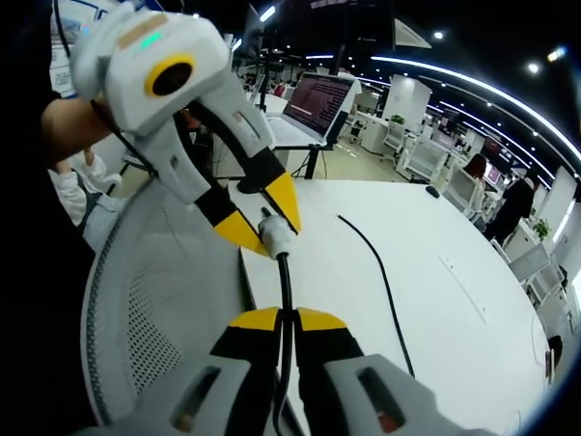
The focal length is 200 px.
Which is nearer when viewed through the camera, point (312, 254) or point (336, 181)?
point (312, 254)

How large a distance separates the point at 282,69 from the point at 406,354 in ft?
21.011

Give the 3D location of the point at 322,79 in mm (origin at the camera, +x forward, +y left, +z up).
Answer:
(630, -121, 520)

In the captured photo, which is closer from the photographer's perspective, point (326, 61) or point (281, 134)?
point (281, 134)

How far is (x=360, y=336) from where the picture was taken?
0.993 feet

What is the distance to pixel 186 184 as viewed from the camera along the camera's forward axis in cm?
11.5

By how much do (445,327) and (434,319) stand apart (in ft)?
0.132

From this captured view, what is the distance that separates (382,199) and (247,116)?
728mm

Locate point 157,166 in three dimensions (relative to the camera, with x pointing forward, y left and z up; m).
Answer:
(0.104, 0.082, 0.032)

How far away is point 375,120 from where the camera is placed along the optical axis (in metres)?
3.963

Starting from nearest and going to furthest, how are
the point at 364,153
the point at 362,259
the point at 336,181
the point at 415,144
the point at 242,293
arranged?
the point at 242,293, the point at 362,259, the point at 336,181, the point at 415,144, the point at 364,153

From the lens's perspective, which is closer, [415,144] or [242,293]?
[242,293]

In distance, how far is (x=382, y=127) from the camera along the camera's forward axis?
3922mm

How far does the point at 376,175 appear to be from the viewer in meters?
3.233

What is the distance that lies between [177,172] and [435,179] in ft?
11.312

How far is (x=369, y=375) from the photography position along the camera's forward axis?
48 millimetres

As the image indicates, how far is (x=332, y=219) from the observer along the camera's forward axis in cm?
56.3

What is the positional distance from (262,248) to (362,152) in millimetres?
4563

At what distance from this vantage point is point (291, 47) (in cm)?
438.3

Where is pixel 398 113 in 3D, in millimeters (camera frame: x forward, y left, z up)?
(4901, -3220, 3142)

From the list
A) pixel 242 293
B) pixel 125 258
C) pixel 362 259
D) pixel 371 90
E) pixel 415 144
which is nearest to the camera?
pixel 125 258

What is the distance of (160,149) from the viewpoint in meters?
0.100

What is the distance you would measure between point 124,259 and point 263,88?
144.8 cm
